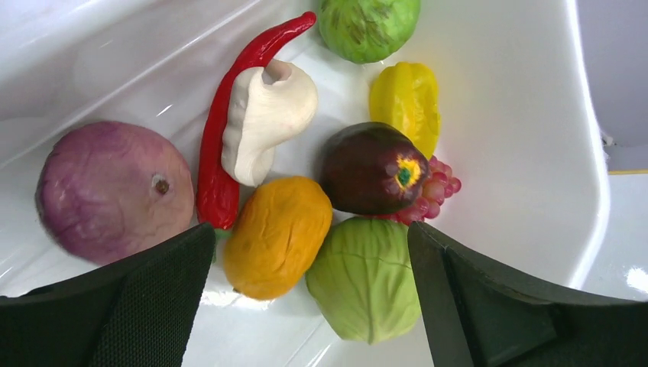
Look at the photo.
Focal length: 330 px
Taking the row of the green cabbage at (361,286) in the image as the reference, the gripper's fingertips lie above it.
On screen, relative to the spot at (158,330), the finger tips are higher.
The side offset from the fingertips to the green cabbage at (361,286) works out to 3.0 cm to the right.
